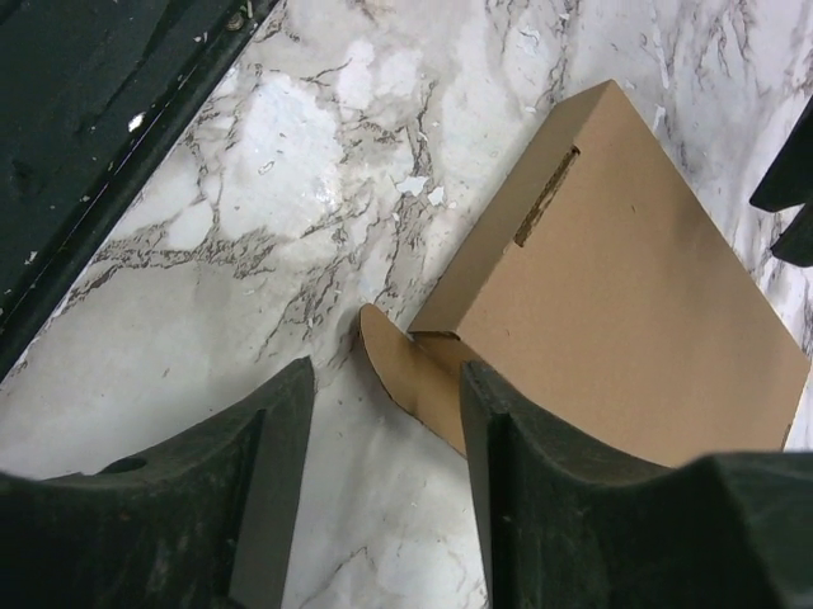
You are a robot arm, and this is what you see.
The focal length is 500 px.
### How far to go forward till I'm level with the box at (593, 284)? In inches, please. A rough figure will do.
2

